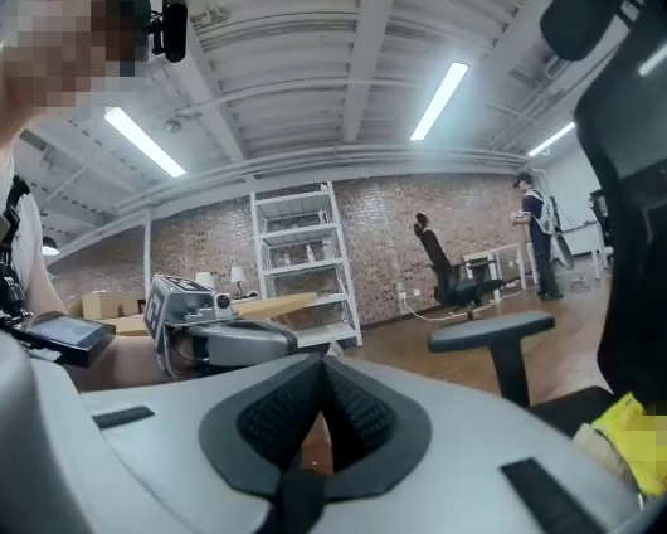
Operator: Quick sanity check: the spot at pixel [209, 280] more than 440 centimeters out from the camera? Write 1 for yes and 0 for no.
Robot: 0
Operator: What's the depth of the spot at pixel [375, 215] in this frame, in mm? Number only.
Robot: 2770
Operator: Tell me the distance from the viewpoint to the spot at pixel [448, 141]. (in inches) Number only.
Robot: 101.8
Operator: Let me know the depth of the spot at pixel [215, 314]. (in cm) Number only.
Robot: 17.7
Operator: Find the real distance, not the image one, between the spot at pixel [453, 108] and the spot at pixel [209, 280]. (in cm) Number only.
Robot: 388.6
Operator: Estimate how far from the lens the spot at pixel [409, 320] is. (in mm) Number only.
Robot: 2502
